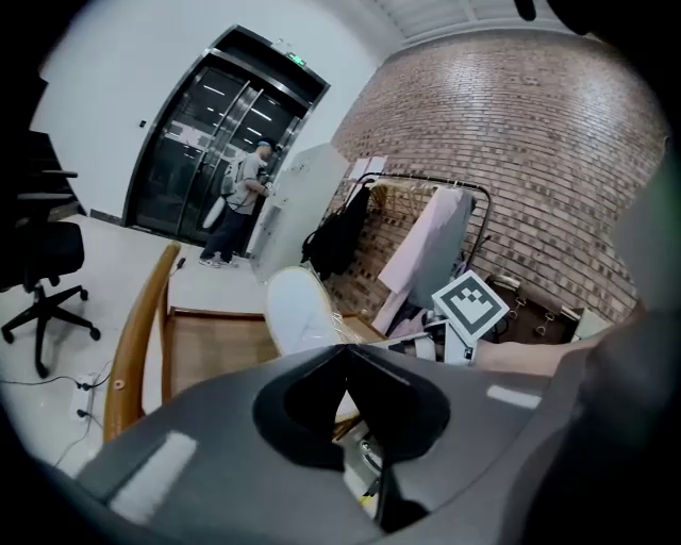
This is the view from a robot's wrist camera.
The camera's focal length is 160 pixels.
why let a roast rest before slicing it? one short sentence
Resting helps the meat hold on to its juices when you cut it.
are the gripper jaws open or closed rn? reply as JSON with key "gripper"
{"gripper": "open"}
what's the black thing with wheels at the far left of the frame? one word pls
chair
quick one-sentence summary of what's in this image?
A fisheye view past a dark gripper shows a room with a brick wall, a rack of hanging clothes, an office chair, and someone with a backpack standing by glass doors.
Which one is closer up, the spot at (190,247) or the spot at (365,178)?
spot at (365,178)
